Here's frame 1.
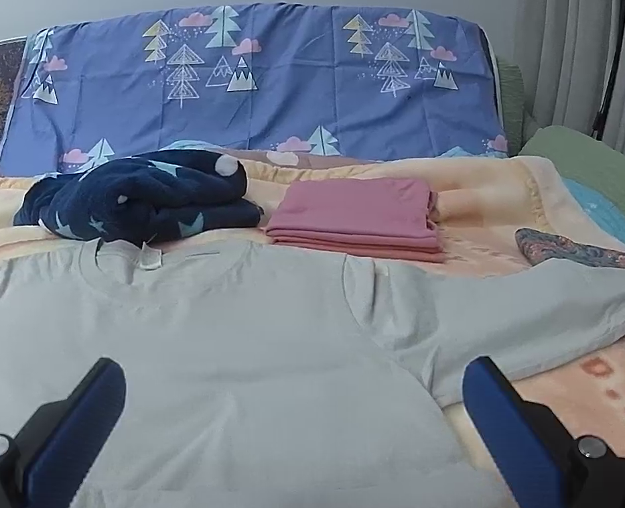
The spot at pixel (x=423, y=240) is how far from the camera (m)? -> Approx. 0.44 metres
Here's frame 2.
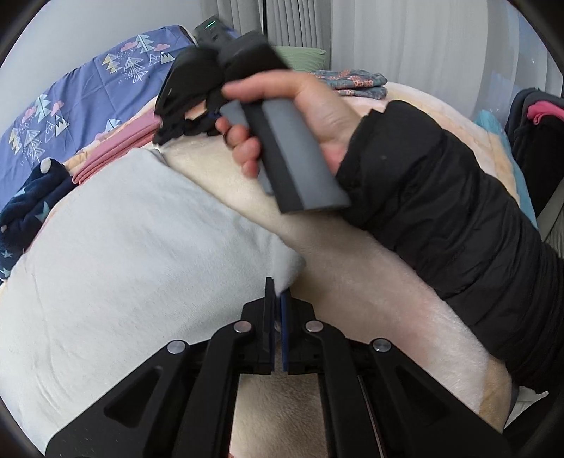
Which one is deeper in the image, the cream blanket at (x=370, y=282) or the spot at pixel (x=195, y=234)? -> The spot at pixel (x=195, y=234)
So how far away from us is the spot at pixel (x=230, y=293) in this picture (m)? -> Approx. 0.11 metres
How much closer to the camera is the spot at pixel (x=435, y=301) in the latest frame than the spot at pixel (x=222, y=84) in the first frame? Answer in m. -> 0.91 metres
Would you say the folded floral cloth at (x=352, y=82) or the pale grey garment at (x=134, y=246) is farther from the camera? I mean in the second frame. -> The folded floral cloth
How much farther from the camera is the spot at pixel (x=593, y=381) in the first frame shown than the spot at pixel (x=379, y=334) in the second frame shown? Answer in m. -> 0.16 metres
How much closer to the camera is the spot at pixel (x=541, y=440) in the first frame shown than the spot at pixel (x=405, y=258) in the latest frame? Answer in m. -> 0.04 metres
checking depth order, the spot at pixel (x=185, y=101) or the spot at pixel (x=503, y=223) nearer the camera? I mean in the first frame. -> The spot at pixel (x=503, y=223)
